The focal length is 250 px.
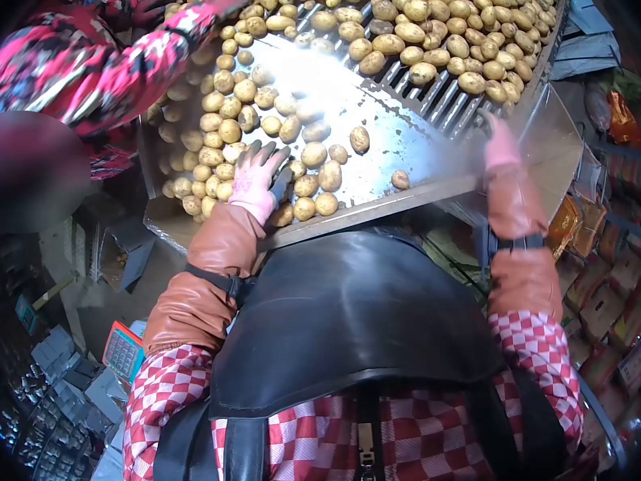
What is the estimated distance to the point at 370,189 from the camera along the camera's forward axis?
0.500 metres

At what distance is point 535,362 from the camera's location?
5.92 inches

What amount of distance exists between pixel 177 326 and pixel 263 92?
430 millimetres

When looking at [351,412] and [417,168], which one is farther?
[417,168]

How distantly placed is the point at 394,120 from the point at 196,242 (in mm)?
436

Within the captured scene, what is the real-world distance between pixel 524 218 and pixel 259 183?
42.2cm

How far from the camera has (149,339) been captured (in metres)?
0.248

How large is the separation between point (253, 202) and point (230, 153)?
0.158 meters

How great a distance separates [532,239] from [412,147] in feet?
0.999

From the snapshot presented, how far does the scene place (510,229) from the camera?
0.282 m

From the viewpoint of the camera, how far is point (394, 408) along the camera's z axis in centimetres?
11.8

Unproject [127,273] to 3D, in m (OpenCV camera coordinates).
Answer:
(-1.385, 0.233, 1.355)

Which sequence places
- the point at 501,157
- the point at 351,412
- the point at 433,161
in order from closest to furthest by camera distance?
the point at 351,412 < the point at 501,157 < the point at 433,161

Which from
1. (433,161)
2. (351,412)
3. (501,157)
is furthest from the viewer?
(433,161)

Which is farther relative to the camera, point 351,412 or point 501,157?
point 501,157

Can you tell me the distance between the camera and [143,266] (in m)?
1.455

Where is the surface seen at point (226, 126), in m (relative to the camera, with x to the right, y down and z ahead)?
(-0.189, -0.226, 0.429)

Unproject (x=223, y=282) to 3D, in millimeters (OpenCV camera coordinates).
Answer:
(-147, 64, 349)

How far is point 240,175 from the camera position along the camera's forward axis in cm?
40.7

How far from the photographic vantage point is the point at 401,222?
1364 millimetres

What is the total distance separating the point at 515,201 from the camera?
277 mm

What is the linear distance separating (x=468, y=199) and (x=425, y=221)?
46.4cm
